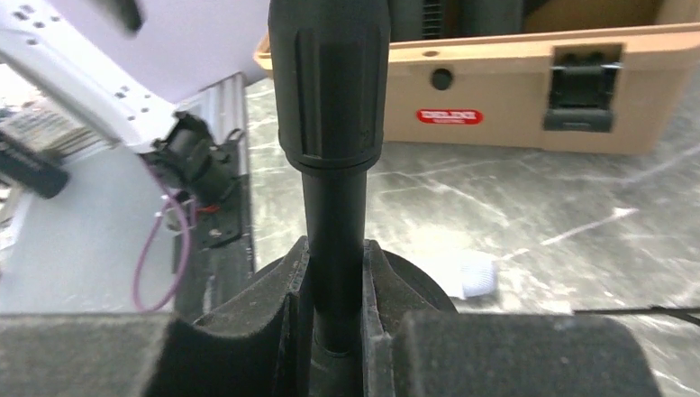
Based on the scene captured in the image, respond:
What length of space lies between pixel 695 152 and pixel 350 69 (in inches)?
19.12

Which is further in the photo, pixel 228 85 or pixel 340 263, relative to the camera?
pixel 228 85

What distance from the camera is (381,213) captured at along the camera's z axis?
1.632ft

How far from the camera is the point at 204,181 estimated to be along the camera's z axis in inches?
21.87

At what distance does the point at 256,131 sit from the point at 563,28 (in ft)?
1.593

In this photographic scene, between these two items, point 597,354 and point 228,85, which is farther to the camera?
point 228,85

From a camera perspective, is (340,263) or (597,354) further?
(340,263)

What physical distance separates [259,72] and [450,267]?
573 mm

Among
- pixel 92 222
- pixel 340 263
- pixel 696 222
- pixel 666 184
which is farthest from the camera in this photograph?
pixel 92 222

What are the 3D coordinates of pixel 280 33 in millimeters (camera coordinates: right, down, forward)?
(-14, -34, 81)

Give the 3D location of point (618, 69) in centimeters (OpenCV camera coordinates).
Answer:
(21.7, -10.4, 30.9)

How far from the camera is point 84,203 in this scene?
0.736m

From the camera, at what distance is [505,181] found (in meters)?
0.461

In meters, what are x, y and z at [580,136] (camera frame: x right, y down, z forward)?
(0.246, -0.066, 0.411)

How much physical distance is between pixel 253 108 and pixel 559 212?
1.751ft

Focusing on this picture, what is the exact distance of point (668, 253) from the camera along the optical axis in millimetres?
362

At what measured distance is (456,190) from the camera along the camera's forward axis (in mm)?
477

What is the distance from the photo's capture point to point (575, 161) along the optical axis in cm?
44.3

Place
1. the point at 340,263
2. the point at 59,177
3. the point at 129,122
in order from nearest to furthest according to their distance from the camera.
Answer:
the point at 340,263, the point at 129,122, the point at 59,177

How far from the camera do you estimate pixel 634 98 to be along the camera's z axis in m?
0.334

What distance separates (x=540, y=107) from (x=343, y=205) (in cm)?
35.7

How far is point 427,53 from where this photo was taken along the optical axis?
1.207 ft

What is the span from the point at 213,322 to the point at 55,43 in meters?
0.459
